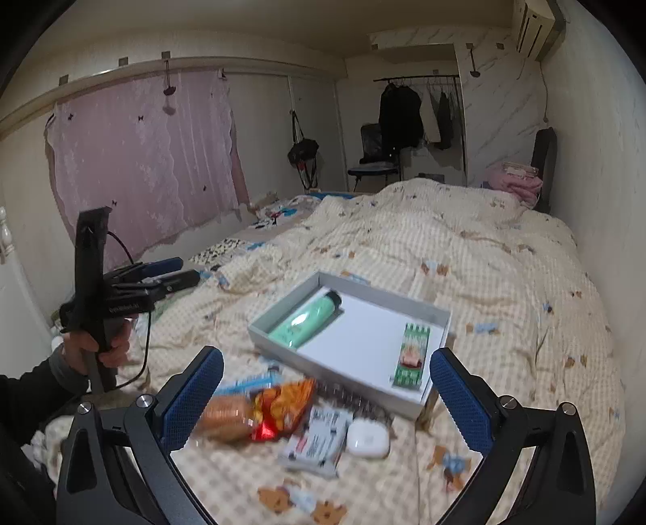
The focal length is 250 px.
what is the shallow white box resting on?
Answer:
the bed
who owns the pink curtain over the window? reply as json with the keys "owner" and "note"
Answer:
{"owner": null, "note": "can't tell who owns it from a photo"}
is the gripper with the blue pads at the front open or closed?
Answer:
the gripper is open.
Depth estimate for the white earbud case at (x=368, y=438), please. Tell me briefly.
Answer:
Estimated at 21.0cm.
Quick sanity check: the green snack packet at (x=412, y=358) more than 22cm out from the camera?
Answer:
yep
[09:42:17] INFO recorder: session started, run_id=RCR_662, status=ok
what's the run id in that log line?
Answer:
the run id is RCR_662.
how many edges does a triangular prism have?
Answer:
nine edges
Checking: how far is the small white packet at (x=319, y=440) from my camera right now? Answer in a sentence.
Answer:
I'd say 20.3cm.
i need the depth for the spot at pixel (x=124, y=208)
Tell me briefly.
Answer:
Looks like 110.1cm.
